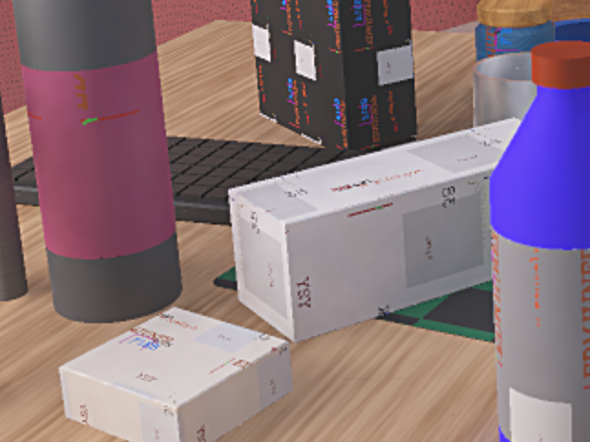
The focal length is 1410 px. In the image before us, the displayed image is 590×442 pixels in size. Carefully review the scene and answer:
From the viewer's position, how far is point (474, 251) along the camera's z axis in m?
0.82

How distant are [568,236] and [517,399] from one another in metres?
0.09

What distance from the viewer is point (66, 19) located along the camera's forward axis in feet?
2.50

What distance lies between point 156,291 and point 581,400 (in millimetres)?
306

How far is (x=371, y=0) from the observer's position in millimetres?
1029

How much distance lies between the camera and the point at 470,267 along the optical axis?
32.38 inches

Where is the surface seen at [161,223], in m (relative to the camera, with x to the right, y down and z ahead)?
(-0.076, 0.001, 0.825)

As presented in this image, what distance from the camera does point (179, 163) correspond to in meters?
1.03

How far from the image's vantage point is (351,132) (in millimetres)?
1054

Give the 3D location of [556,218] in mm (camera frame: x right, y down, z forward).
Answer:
(108, -1, 577)

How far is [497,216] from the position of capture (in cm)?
60.1

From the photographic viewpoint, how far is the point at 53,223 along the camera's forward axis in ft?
2.68

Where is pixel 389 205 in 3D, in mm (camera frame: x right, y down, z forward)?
(53, -8, 783)

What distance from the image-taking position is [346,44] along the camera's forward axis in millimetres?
1029
